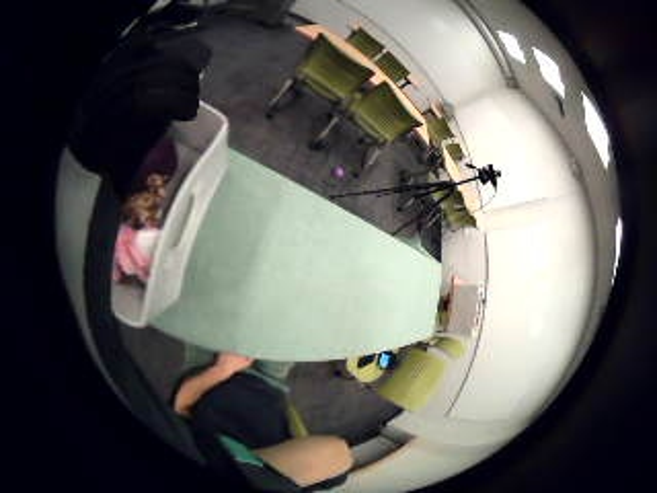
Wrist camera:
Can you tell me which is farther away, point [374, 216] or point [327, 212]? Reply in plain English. It would be point [374, 216].
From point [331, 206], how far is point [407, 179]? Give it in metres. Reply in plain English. It comes to 2.193m.
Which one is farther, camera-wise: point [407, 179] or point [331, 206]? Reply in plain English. Point [407, 179], by depth.
